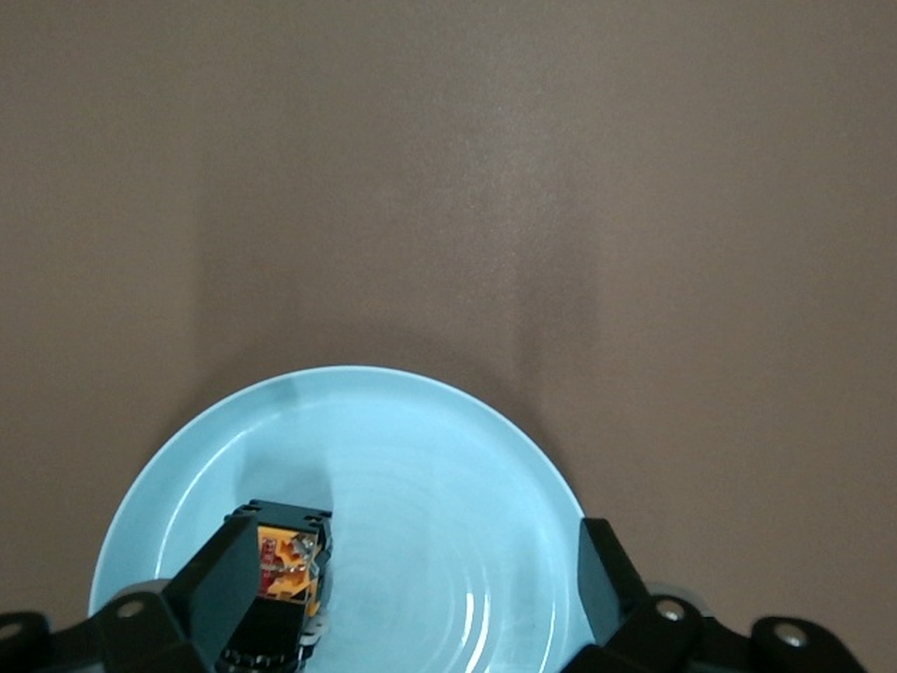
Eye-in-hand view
From the fingertips, how far forward (along the gripper axis) is the blue plate located at (x=419, y=477) (inches)? The remaining forward travel before the fingers are even with the blue plate located at (x=419, y=477) is 1.8 inches.
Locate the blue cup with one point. I don't see any blue cup in this image.
